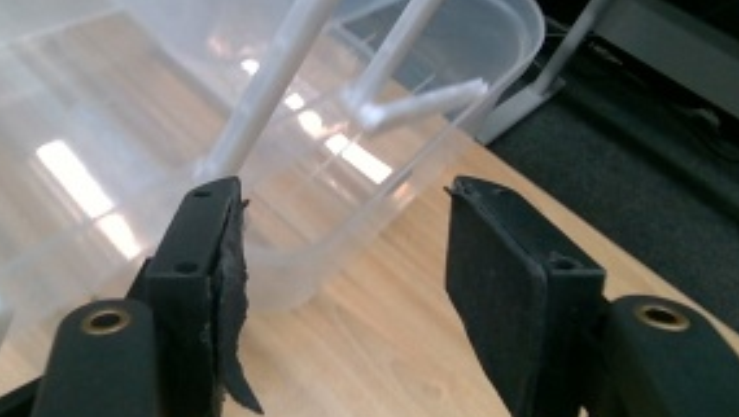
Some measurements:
Pixel column 641, row 32 is at a depth of 1.45 metres.
Of pixel column 696, row 283 and pixel column 602, row 260, the more remote from the camera is pixel column 696, row 283.
Of pixel column 587, row 60 and pixel column 296, row 394, the shallower in depth is pixel column 296, row 394.
When pixel column 667, row 47 and pixel column 491, row 172 are compared by camera distance, the farther is pixel column 667, row 47.
The Euclidean distance from pixel column 587, row 60 to pixel column 667, row 47 measures 0.49 metres.
The vector from pixel column 602, row 260 to pixel column 696, row 283 has a length of 1.19 metres.
